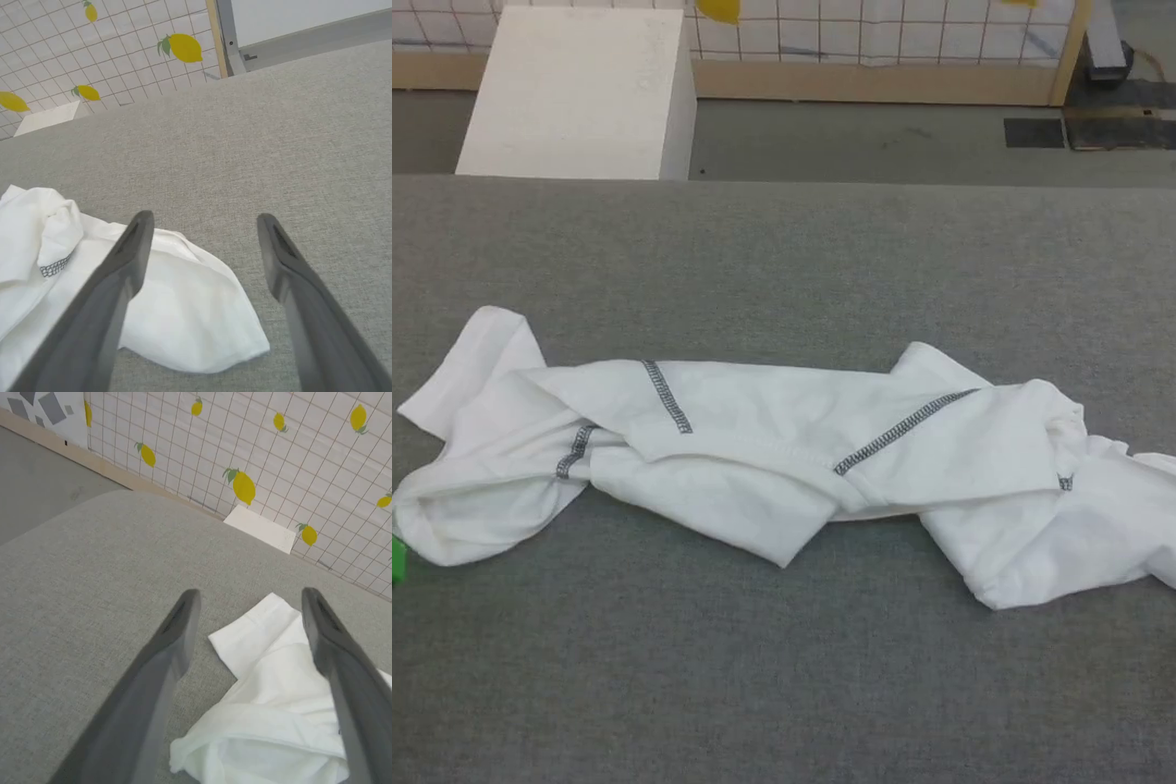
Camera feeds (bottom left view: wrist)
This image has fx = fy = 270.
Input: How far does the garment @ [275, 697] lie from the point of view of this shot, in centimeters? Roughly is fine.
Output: Depth: 19 centimeters.
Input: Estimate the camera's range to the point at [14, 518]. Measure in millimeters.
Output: 853 millimeters, roughly.
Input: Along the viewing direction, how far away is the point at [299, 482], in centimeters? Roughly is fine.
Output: It's 74 centimeters away.
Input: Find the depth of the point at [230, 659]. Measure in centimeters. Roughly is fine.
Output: Depth: 23 centimeters.
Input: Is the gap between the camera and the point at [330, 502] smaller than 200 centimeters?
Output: yes
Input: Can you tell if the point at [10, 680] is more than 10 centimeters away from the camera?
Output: yes
